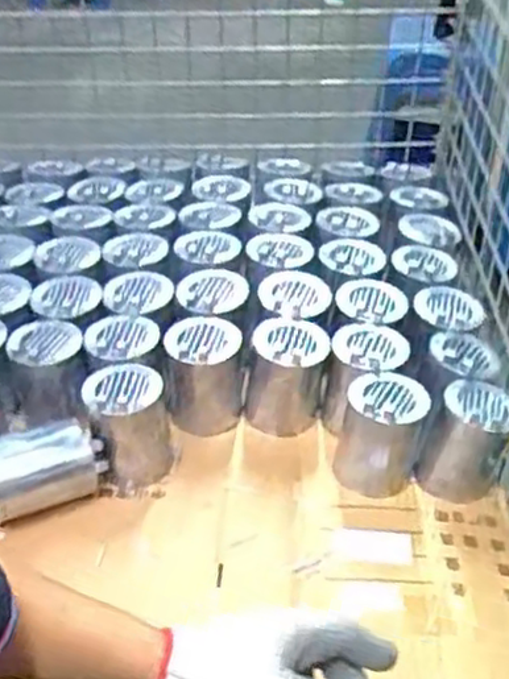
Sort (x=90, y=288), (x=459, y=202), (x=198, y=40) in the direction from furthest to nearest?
(x=198, y=40) → (x=459, y=202) → (x=90, y=288)

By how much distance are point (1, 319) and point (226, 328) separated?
10.61 inches

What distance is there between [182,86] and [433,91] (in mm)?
387

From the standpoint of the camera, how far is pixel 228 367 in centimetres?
97.9

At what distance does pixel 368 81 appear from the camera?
1376 mm

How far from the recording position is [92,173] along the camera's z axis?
1386 mm

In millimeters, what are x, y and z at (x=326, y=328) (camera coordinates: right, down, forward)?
(85, -10, 1022)

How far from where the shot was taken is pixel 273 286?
107.3 centimetres

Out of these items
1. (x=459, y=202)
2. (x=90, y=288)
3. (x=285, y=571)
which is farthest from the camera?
(x=459, y=202)

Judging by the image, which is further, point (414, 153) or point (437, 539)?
point (414, 153)

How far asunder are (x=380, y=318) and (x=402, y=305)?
1.51 inches

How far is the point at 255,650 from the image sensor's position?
549 millimetres

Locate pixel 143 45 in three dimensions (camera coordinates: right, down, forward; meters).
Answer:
(-0.171, -0.442, 1.393)

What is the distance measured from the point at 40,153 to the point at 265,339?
2.038 feet

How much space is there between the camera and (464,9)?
4.188 ft

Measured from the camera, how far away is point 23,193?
1.304m

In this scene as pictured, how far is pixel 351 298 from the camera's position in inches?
41.62

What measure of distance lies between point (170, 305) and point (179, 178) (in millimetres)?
366

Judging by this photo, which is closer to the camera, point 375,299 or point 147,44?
point 375,299

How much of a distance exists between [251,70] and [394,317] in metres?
0.533

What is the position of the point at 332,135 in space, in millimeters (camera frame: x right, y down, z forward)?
(124, -317, 1420)

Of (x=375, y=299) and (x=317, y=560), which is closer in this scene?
(x=317, y=560)

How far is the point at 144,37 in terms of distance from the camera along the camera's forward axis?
139.0cm
